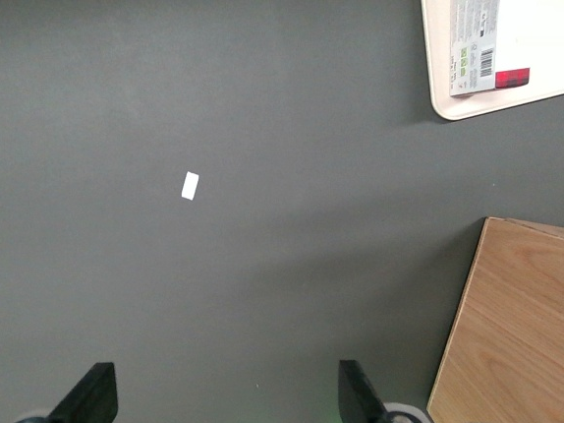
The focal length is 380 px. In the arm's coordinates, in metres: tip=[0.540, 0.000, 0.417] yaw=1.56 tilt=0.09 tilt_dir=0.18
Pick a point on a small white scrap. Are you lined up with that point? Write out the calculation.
Small white scrap: pixel (190, 184)
Going straight down, the gripper lands at: (237, 205)
Offset right in the picture ≈ -0.068 m
Offset up in the picture ≈ 0.032 m
Picture right, in the arm's axes = (cos(yaw), sin(yaw)) = (cos(1.56), sin(1.56)) = (0.011, 1.000)
Picture up, in the arm's axes = (-sin(yaw), cos(yaw)) = (-1.000, 0.011)
Move = offset right * picture right + offset up * picture up = -0.068 * (0.011, 1.000) + 0.032 * (-1.000, 0.011) = (-0.033, -0.068) m
Target = tip + move = (0.540, 0.000) + (-0.033, -0.068) = (0.507, -0.068) m
Length of the move = sqrt((-0.033)^2 + (-0.068)^2) = 0.076 m
Lined up (within 0.02 m)? 0.076 >= 0.02, so no
